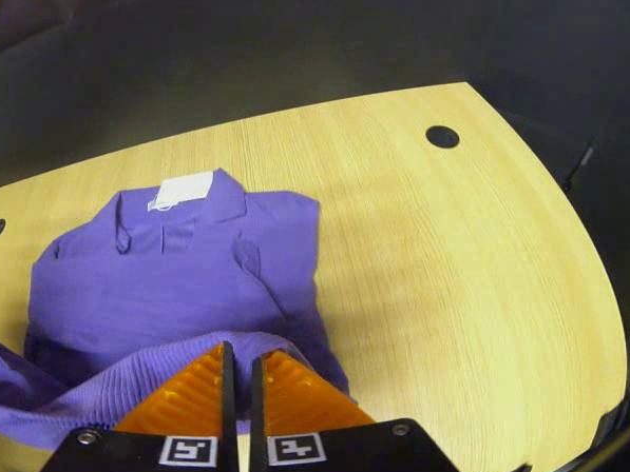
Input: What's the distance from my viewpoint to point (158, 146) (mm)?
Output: approximately 548 millimetres
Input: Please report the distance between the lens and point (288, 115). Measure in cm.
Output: approximately 55.9 centimetres
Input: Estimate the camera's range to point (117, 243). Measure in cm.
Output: approximately 40.7 centimetres
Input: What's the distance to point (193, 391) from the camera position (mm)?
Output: approximately 102 millimetres
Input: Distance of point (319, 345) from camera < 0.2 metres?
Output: no
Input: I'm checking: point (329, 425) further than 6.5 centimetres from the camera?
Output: yes
